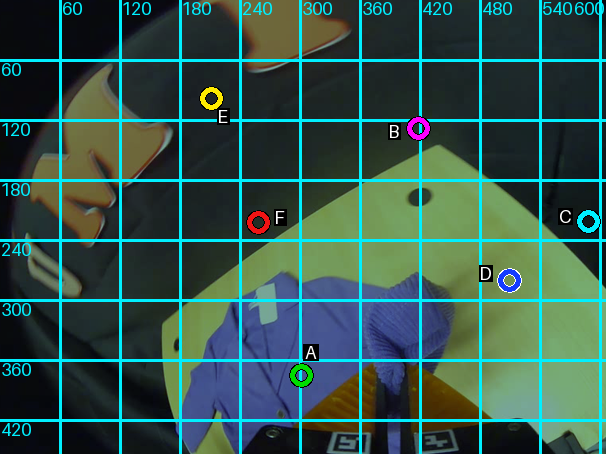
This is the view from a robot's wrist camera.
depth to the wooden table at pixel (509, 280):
28 centimetres.
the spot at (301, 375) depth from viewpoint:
37 centimetres.
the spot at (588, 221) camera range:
44 centimetres.
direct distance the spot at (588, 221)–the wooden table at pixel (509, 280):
67 centimetres.
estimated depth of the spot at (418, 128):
49 centimetres.
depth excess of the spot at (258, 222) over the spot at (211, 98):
26 centimetres.
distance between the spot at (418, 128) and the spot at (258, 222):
44 centimetres.
